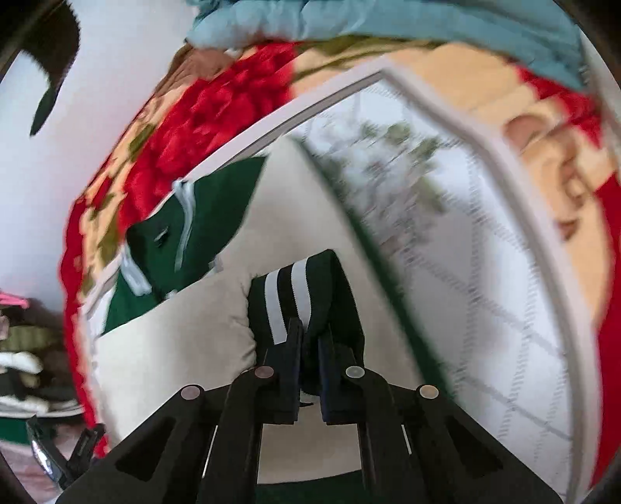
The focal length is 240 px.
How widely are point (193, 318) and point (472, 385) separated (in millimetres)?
243

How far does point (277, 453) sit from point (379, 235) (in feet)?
0.671

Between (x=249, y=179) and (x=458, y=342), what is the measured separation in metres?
0.227

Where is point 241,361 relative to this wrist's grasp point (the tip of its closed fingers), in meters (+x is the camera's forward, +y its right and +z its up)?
(0.046, -0.057, -0.043)

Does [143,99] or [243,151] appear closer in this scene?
[243,151]

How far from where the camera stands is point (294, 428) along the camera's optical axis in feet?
0.517

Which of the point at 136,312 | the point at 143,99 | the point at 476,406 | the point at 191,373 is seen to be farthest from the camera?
the point at 143,99

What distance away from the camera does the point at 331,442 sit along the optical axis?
0.146 m

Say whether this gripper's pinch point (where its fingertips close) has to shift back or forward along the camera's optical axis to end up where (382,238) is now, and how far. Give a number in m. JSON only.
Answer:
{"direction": "forward", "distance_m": 0.042}

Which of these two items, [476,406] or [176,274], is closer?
[476,406]

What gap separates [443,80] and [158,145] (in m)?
0.510

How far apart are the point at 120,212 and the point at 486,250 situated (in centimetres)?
60.3

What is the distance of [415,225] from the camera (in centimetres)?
16.4

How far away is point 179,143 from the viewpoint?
1.126 ft

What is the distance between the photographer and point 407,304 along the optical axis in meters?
0.155

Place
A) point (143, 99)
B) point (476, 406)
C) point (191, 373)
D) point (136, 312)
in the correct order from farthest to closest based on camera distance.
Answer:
point (143, 99)
point (136, 312)
point (191, 373)
point (476, 406)

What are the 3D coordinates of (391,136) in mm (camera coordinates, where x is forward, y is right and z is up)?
(182, 72, 114)

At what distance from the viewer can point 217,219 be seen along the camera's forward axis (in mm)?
224

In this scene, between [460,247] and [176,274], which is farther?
[176,274]

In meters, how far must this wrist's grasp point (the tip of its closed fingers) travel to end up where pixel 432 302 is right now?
0.087

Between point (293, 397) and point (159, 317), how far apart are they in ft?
0.742

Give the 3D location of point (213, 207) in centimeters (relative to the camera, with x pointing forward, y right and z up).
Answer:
(22.4, -9.9, 5.8)

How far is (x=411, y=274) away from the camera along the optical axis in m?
0.158

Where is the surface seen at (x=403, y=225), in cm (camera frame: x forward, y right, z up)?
(16.7, 6.9, 2.9)

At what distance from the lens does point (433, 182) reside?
0.534ft

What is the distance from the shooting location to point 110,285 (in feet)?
1.092

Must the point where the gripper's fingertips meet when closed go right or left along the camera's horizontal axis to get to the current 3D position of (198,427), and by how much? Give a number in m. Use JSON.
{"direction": "left", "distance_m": 0.035}
